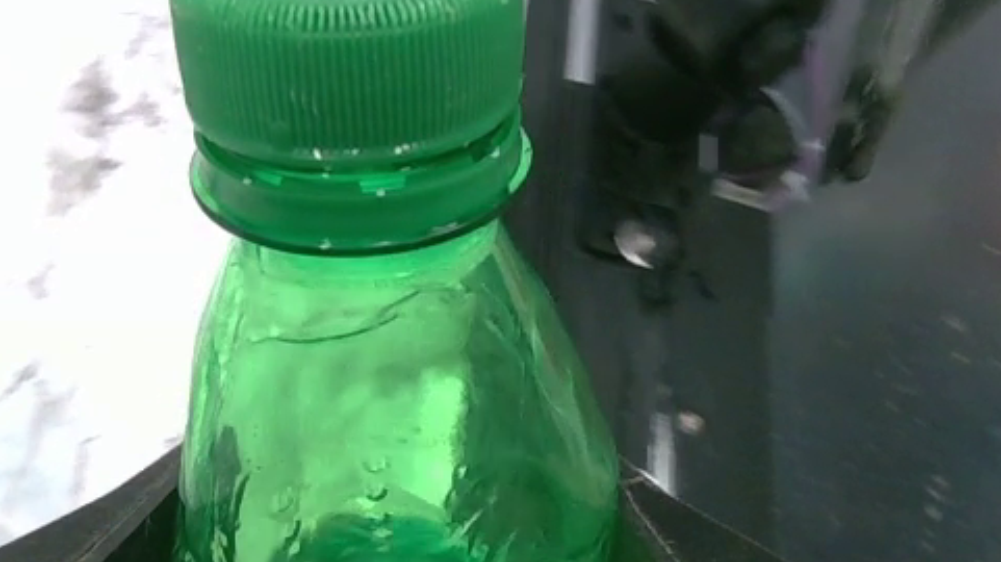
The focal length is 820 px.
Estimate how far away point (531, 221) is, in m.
0.429
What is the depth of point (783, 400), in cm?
42.4
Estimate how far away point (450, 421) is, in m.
0.079
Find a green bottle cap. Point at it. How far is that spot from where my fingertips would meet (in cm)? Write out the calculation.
Where the fingertips would meet: at (397, 450), depth ≈ 14.9 cm
Green bottle cap: at (350, 34), depth ≈ 5.7 cm
Forward = object depth - fingertip depth = 5.7 - 14.9 = -9.2 cm
Right of the fingertips ≈ 0.1 cm
Down from the fingertips ≈ -4.1 cm
Total distance = √(forward² + right² + down²) = √((-9.2)² + 0.1² + (-4.1)²) = 10.1 cm
